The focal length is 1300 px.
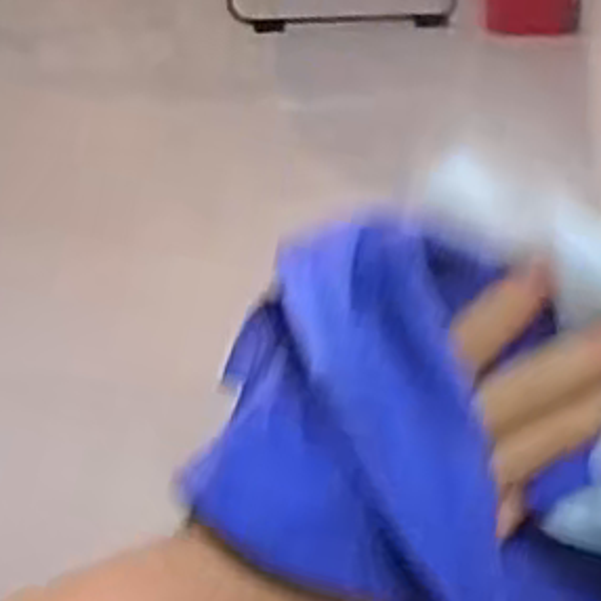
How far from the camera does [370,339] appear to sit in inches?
15.94

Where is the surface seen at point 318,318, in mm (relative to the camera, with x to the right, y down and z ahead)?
(6, 5, 402)

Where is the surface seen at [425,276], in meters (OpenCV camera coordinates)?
(0.039, -0.008, 0.405)

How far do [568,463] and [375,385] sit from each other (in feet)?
0.277

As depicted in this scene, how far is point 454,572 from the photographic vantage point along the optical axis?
42.5 centimetres

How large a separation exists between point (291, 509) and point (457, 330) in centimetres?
7.8

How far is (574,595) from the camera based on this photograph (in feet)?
1.595

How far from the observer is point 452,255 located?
15.98 inches

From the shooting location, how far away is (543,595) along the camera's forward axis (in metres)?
0.486

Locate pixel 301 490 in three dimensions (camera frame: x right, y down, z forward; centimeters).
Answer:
(0.1, 6.0, 42.3)

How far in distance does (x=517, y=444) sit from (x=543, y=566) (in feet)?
0.215

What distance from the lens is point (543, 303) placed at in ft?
1.347

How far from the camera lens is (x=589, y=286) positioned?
1.347 ft

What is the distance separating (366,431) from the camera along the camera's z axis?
16.07 inches

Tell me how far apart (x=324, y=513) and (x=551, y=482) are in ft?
0.279

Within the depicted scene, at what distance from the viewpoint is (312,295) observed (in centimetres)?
40.2

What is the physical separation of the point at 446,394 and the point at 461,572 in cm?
5.9

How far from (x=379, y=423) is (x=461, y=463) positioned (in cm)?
3.3
